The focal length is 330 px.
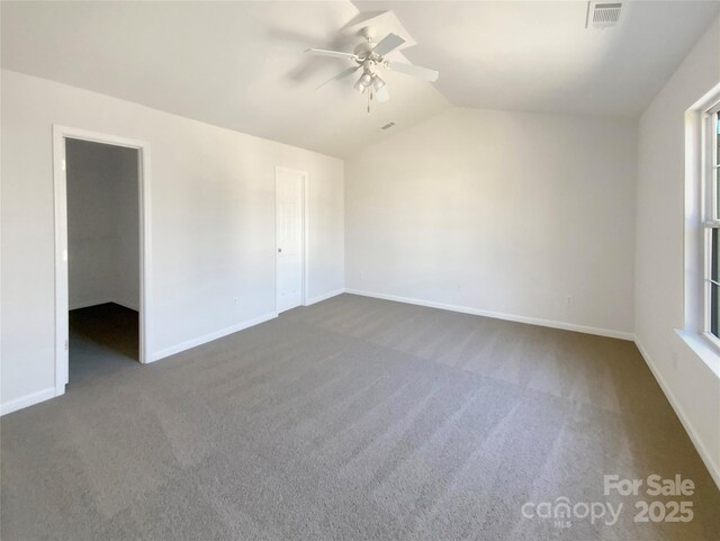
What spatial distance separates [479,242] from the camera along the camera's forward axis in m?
5.12

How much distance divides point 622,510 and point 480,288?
3626 millimetres

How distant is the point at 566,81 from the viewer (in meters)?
3.16

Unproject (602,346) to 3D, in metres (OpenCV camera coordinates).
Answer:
(2.88, 0.91, 3.95)

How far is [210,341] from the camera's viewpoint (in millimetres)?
4055

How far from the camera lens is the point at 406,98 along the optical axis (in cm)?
438

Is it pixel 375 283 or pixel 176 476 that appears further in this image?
pixel 375 283

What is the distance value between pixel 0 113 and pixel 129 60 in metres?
0.97

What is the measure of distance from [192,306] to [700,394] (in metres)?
4.49

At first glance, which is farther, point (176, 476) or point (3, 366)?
point (3, 366)

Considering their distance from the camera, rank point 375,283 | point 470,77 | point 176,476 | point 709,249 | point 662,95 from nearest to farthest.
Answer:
point 176,476, point 709,249, point 662,95, point 470,77, point 375,283

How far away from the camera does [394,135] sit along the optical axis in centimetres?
572

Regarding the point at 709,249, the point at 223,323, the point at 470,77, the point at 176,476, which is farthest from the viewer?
the point at 223,323

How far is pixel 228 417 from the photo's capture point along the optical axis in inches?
99.0

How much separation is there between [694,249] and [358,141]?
14.8 feet

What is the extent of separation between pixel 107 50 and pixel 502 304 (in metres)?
5.23

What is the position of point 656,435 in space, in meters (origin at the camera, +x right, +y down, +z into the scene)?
(2.05, 1.14, 2.29)

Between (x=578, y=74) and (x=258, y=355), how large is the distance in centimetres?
412

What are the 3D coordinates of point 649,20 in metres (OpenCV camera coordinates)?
(1.77, -1.52, 2.03)

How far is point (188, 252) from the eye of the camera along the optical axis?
149 inches

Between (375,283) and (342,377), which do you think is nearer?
(342,377)

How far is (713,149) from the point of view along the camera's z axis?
2.30m

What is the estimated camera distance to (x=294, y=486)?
1.87 metres
